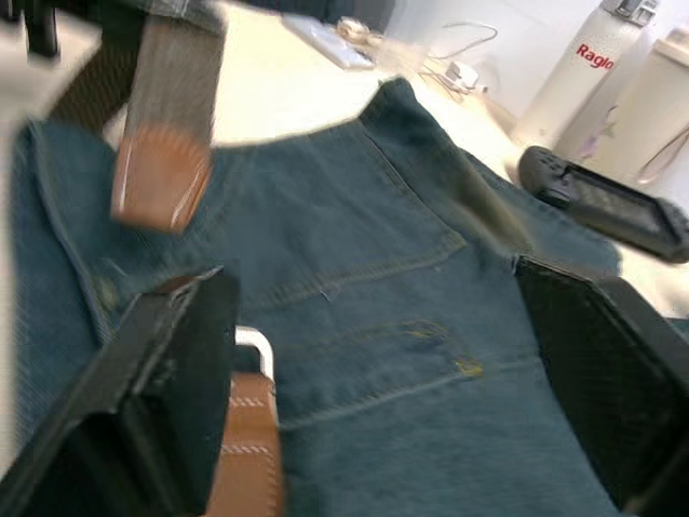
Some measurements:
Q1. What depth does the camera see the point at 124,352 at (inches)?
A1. The camera is 2.4in from the point at 124,352.

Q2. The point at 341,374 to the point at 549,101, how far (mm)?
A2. Approximately 537mm.

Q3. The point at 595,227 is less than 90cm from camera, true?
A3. yes

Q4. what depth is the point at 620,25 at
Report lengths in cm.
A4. About 49.3cm.

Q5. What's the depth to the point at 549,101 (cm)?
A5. It's about 56.1cm away.

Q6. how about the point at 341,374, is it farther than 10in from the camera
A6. no

